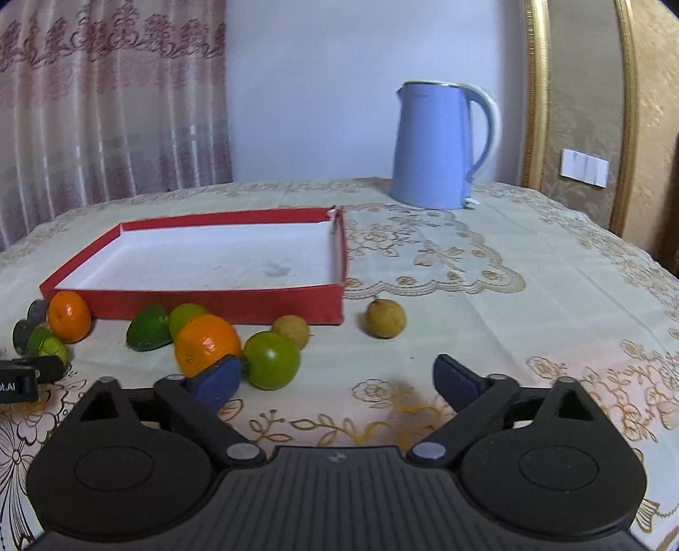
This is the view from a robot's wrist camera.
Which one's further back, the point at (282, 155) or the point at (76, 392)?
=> point at (282, 155)
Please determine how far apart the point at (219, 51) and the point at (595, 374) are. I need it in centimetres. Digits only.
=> 159.5
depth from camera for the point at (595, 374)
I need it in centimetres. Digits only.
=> 16.9
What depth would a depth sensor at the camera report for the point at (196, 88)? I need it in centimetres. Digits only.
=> 107.0
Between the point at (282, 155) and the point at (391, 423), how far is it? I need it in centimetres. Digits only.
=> 126.4
